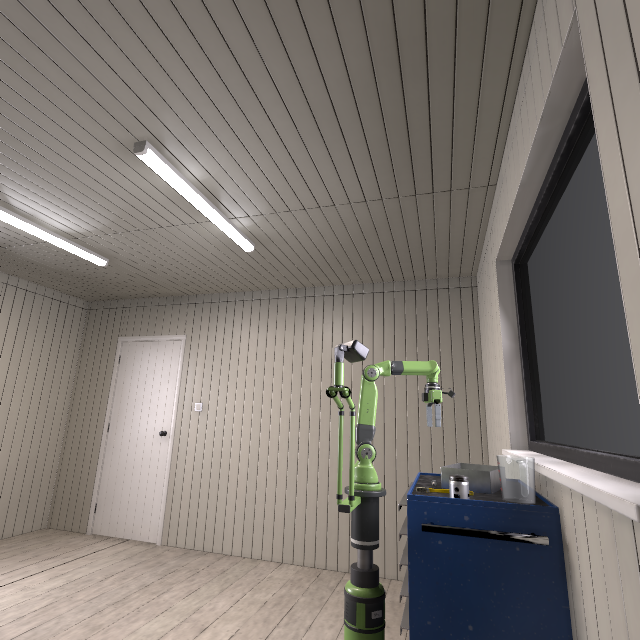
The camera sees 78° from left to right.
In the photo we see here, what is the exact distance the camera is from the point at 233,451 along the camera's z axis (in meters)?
3.78

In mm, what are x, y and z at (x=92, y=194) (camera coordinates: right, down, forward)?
(-1398, -771, 2426)

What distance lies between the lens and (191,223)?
108.28 inches

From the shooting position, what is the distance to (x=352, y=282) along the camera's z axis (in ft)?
12.46

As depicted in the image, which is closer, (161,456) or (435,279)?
(435,279)

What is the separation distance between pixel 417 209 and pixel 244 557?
3.25 meters

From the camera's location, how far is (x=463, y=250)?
118.87 inches

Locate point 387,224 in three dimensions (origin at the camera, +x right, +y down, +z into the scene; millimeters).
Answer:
(455, -644, 2664)

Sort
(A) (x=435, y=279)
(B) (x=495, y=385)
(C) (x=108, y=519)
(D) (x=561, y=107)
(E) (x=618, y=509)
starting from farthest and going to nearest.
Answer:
(C) (x=108, y=519)
(A) (x=435, y=279)
(B) (x=495, y=385)
(D) (x=561, y=107)
(E) (x=618, y=509)

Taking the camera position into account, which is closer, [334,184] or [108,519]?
[334,184]

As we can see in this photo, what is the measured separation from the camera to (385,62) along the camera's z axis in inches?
57.74

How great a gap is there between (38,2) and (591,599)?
238.1 cm

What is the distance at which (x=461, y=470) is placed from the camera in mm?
1542

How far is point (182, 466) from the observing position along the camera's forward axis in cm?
389.9

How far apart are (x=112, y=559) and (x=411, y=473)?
8.642ft

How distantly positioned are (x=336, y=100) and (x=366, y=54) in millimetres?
239

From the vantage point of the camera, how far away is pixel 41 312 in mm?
4223

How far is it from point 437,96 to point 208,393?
3.34 metres

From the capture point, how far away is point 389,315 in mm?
3668

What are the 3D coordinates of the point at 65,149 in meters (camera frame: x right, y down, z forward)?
(-1.301, -0.872, 2.019)

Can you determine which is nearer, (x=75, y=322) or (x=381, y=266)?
(x=381, y=266)

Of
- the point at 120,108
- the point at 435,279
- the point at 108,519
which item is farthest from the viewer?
the point at 108,519

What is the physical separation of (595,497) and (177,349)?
13.241 feet
